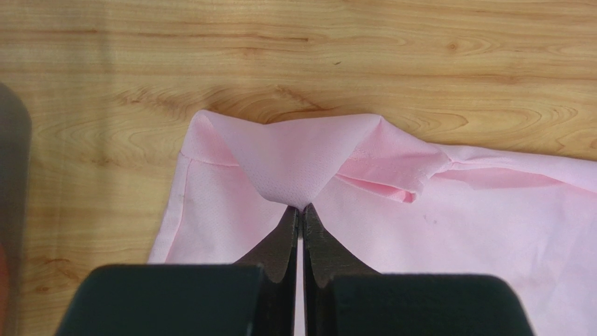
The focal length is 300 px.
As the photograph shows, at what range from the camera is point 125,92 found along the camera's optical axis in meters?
0.181

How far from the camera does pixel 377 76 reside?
0.662ft

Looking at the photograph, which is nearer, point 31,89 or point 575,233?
point 31,89

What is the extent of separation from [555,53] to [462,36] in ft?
0.250

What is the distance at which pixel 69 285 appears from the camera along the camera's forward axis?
0.654 feet

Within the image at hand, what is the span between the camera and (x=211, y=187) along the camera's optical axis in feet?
0.649

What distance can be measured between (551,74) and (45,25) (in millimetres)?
332

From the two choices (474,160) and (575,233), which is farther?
(575,233)

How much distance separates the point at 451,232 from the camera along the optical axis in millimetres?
234

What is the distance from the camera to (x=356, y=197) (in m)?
0.216

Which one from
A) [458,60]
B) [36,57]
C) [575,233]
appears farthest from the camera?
[575,233]

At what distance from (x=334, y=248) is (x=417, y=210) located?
155mm

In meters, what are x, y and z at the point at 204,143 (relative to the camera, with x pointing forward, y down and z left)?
(0.191, -0.018, 0.062)

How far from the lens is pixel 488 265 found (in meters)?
0.246

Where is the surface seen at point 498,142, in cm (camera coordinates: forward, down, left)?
(22.6, -2.1, -14.7)

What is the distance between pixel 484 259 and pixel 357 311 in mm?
263

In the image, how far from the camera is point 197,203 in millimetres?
199

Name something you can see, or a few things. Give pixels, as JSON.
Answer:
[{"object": "cloth", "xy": [295, 164]}]
